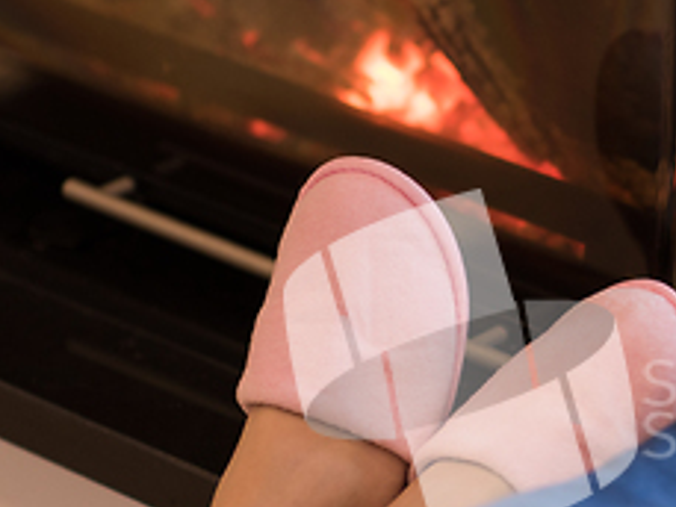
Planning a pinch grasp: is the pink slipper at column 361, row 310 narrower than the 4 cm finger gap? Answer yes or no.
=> no
